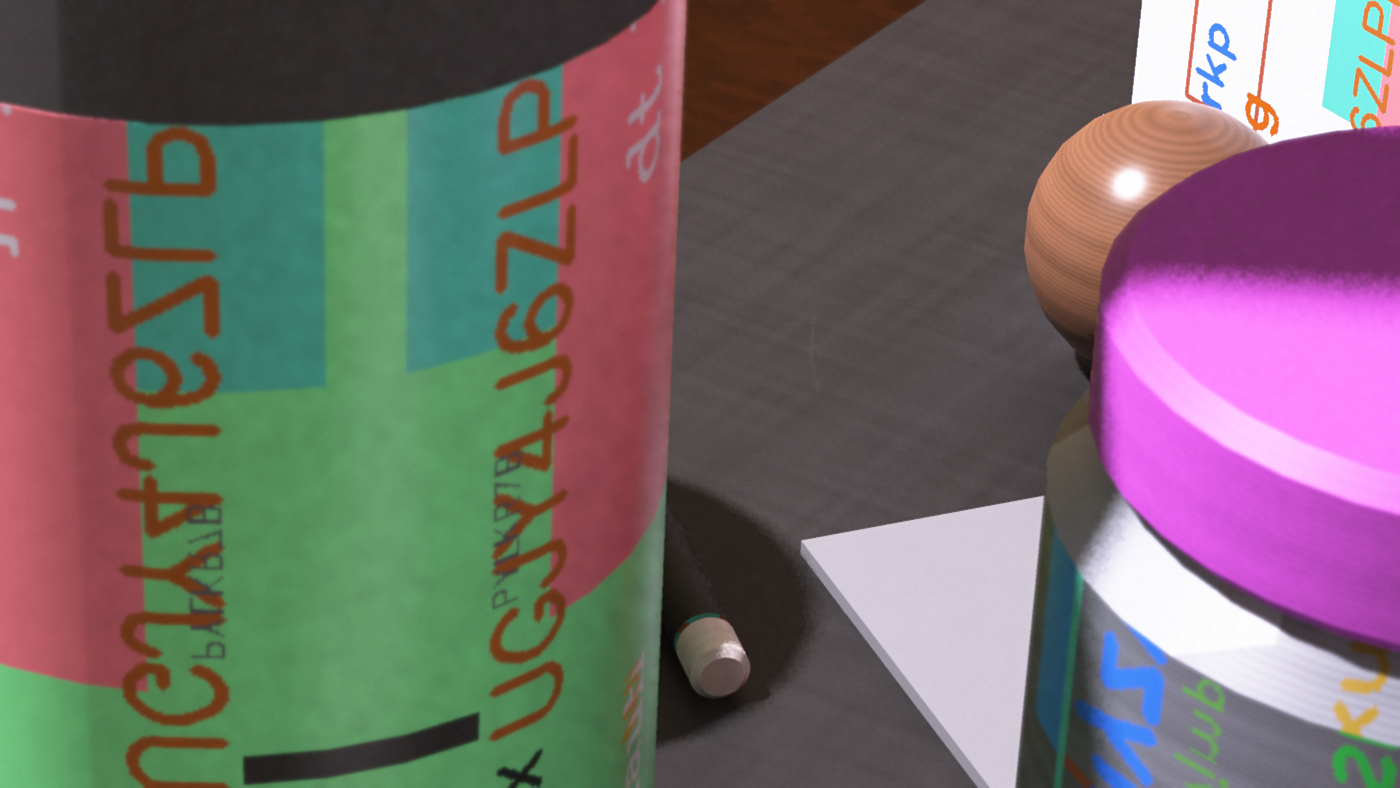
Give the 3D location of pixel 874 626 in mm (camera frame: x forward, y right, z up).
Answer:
(507, 22, -30)

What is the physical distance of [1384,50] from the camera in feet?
1.909

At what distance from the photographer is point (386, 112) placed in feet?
0.977

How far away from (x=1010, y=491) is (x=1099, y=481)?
0.724 feet

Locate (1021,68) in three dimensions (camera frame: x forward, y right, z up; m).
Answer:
(0.655, 0.053, 0.054)

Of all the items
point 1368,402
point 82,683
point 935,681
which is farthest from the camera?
point 935,681

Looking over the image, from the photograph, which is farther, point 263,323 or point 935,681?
point 935,681

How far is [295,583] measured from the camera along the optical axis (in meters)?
0.316

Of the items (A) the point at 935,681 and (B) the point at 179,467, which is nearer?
(B) the point at 179,467

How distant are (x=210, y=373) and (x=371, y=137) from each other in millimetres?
23

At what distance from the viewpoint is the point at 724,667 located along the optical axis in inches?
19.37

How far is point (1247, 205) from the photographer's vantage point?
1.073 ft

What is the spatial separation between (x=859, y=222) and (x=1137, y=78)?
5.8 centimetres

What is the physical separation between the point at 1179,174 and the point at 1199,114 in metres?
0.013

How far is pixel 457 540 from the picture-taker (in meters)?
0.321

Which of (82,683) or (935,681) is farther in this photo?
(935,681)

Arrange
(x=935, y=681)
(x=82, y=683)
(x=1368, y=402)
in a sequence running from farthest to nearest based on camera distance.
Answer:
(x=935, y=681) > (x=82, y=683) > (x=1368, y=402)

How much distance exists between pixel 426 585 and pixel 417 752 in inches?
0.64

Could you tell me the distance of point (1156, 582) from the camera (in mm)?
309

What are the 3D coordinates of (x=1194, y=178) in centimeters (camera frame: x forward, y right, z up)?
(33.1, 4.1, 1.8)

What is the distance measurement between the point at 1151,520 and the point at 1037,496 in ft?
0.760

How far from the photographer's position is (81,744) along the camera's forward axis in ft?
1.064

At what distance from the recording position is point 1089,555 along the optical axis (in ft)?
1.035
